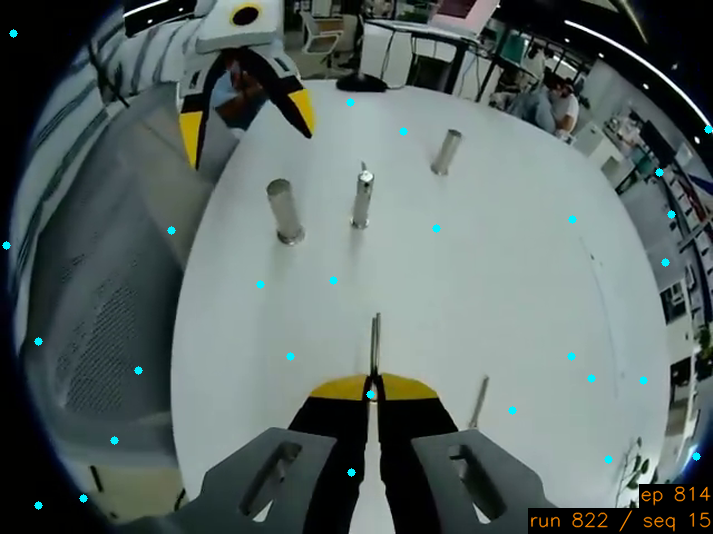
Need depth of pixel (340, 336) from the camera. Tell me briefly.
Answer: That's 18.3 cm.
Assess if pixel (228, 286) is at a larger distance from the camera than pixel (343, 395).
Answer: yep
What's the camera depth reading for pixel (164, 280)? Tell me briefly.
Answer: Estimated at 18.6 cm.
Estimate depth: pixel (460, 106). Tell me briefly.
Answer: The depth is 42.6 cm.
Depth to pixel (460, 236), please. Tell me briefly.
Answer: I'd say 24.3 cm.
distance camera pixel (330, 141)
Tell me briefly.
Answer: Estimated at 29.4 cm.
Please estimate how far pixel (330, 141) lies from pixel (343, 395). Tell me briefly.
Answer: ~31.6 cm
